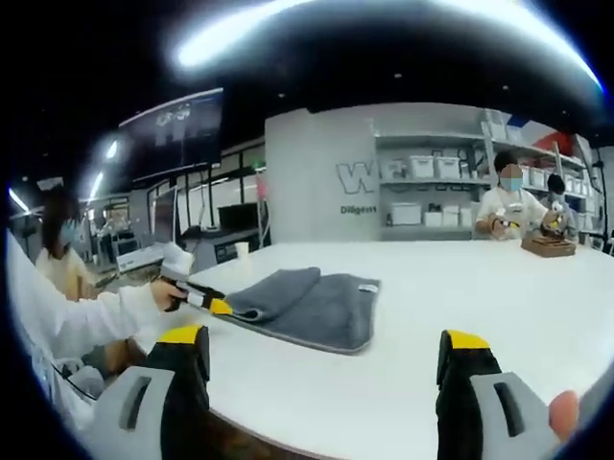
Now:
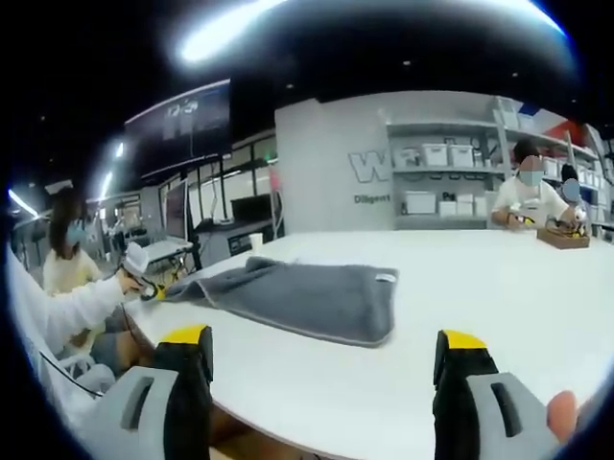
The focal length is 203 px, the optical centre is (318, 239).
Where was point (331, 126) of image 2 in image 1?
[320, 136]
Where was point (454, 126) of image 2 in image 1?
[442, 138]
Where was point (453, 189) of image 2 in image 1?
[439, 200]
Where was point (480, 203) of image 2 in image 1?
[465, 214]
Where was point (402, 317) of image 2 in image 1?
[384, 326]
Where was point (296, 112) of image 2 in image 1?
[287, 122]
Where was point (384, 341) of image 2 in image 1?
[363, 349]
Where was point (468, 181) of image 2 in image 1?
[454, 192]
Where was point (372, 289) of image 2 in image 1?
[355, 299]
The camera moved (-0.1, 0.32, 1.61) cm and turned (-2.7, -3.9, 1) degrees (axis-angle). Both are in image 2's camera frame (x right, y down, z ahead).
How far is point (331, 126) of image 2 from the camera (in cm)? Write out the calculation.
In image 1: (320, 136)
Lens distortion: too large to triangulate
Depth by eye ~ 275.8 cm
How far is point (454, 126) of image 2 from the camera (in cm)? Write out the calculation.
In image 1: (442, 138)
Lens distortion: too large to triangulate
Depth by eye ~ 173.7 cm
